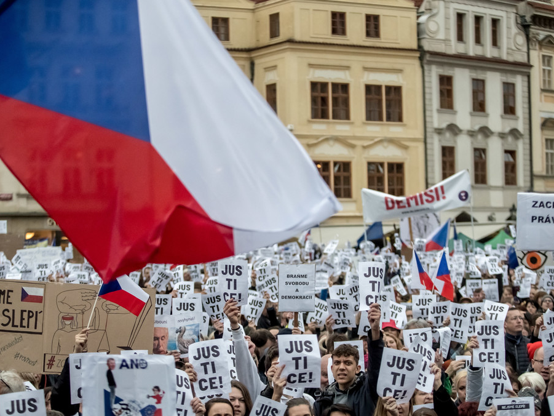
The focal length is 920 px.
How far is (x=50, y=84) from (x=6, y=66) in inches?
10.6

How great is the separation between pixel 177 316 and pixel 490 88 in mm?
39409

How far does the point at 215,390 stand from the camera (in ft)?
23.4

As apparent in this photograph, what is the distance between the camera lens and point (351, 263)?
22.3m

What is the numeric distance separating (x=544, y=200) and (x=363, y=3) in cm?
3551

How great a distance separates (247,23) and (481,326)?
36.2m

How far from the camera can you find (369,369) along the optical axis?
7.10 m

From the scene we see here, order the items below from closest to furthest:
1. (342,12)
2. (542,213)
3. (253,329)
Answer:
1. (542,213)
2. (253,329)
3. (342,12)

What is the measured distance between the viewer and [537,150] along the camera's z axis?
48.2m

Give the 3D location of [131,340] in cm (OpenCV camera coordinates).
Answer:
(-128, 116, 805)

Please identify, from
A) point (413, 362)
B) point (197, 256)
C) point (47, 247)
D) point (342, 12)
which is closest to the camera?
point (197, 256)

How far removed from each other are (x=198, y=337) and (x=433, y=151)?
119 ft

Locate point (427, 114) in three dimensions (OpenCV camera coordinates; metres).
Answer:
(7.24, -4.52, 44.31)

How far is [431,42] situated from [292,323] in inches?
1358

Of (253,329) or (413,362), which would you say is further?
(253,329)

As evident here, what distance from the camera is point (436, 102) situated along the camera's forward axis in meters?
44.5

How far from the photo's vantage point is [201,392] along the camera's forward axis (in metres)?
7.10

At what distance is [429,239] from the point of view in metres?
23.4

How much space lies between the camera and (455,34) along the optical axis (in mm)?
44944

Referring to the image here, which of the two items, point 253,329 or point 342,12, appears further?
point 342,12

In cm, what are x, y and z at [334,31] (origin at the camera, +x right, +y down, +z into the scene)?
(268, -819, 4252)

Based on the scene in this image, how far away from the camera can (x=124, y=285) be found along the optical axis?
7.30m

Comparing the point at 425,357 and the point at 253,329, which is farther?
the point at 253,329
